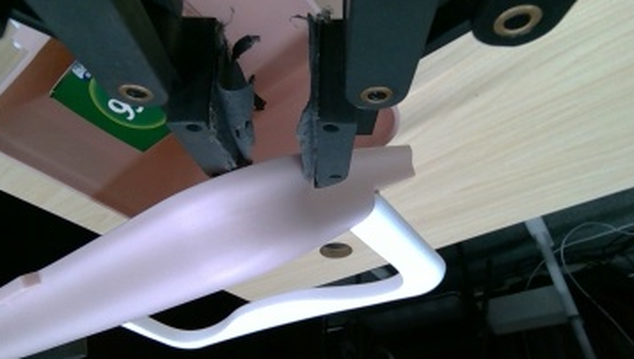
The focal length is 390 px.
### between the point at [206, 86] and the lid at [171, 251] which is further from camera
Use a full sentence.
Comparing how far the point at [206, 86] and the lid at [171, 251] are from the camera, the farther is the lid at [171, 251].

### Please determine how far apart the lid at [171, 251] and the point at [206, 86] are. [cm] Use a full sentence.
A string stretched from the lid at [171, 251] to the point at [206, 86] would measure 4.6 cm.

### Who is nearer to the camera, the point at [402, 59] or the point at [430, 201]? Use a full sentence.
Comparing the point at [402, 59] and the point at [430, 201], the smaller distance from the camera belongs to the point at [402, 59].

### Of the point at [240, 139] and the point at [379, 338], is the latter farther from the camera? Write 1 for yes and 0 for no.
1

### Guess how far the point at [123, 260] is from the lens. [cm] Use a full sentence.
The camera sees the point at [123, 260] at a depth of 11.0 cm.

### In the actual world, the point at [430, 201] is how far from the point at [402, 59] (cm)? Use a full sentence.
Measured in 3D, the distance from the point at [430, 201] to the point at [402, 59] is 44.8 cm.

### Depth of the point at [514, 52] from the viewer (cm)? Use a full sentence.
The scene depth at the point at [514, 52] is 32.3 cm.

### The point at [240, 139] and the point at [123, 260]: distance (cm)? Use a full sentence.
From the point at [240, 139] to the point at [123, 260] it is 5.2 cm.

